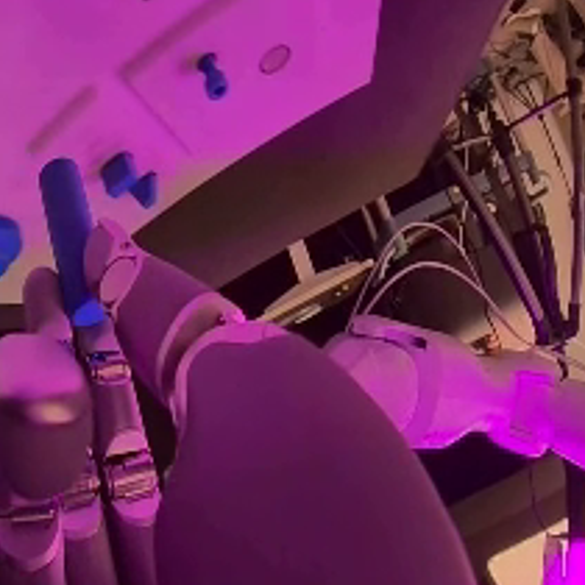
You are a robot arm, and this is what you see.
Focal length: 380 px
How far away from the viewer does the spot at [34, 260] sit (centimeters)? -> 27.4
How far is the spot at [188, 45] from where the picture was taken (centimeters)? -> 19.1
Give the range difference of the spot at [363, 146] relative to the spot at [335, 126]. In centimeters, please. -> 8.5
I wonder if the spot at [82, 137] is further away from the camera than the spot at [332, 45]. Return a boolean. -> False
If I'm looking through this camera, how far away is the spot at [162, 104] (centimeters)? -> 22.1
